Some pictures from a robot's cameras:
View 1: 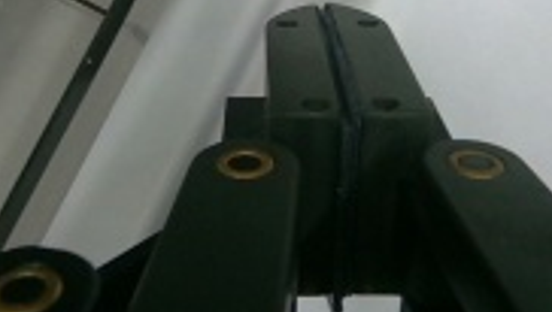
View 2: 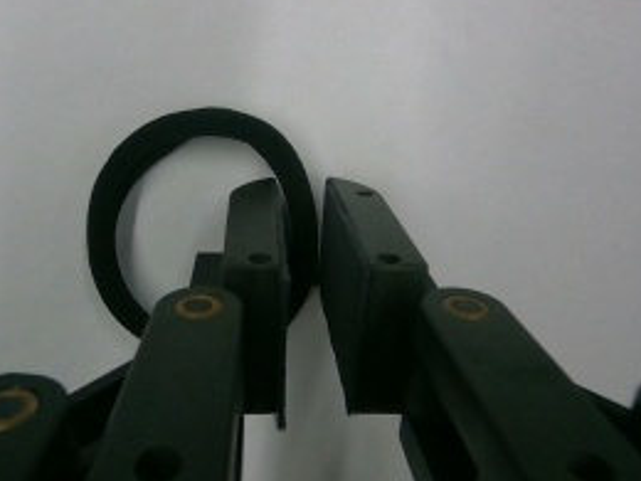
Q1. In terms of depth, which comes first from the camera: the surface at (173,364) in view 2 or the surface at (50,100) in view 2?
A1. surface at (173,364) in view 2

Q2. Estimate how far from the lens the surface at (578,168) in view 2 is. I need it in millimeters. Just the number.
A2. 113

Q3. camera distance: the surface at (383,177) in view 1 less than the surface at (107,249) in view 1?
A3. yes

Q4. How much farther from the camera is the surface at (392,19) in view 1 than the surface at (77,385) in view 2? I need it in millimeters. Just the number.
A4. 35

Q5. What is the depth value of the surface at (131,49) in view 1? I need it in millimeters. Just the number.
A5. 139

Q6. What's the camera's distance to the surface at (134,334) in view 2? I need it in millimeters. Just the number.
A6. 102

